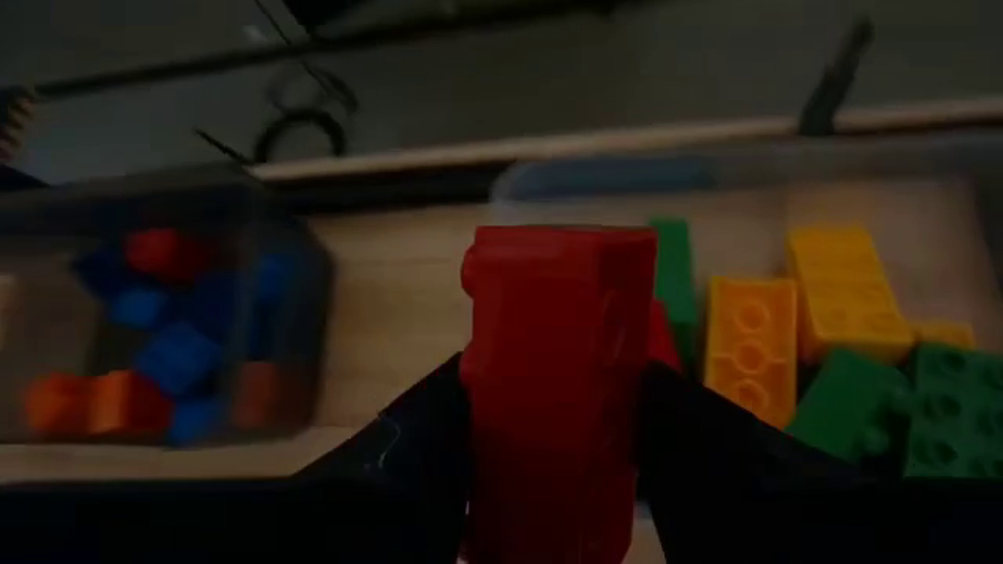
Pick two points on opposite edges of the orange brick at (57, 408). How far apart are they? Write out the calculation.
Physical span ≈ 3.8 cm
Opposite edges: (57, 373), (57, 437)
Span in pixels = 437 - 373 = 64 px
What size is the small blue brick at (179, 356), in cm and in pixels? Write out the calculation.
Physical span ≈ 3.3 cm
Opposite edges: (157, 383), (200, 333)
Span in pixels = sqrt((200 - 157)^2 + (383 - 333)^2) = 66 px
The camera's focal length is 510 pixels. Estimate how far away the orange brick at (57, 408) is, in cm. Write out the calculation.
Distance = focal length * physical span / span in pixels = 510 * 3.8 / 64 = 30.3 cm
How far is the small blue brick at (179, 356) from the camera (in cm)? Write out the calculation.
Distance = focal length * physical span / span in pixels = 510 * 3.3 / 66 = 25.5 cm
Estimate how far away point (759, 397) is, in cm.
18.8
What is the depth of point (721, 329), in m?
0.201
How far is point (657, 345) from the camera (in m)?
0.186
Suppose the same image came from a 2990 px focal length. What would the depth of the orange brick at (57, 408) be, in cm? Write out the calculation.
Distance = focal length * physical span / span in pixels = 2990 * 3.8 / 64 = 177.5 cm
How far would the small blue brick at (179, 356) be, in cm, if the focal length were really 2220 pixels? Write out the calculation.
Distance = focal length * physical span / span in pixels = 2220 * 3.3 / 66 = 111.0 cm
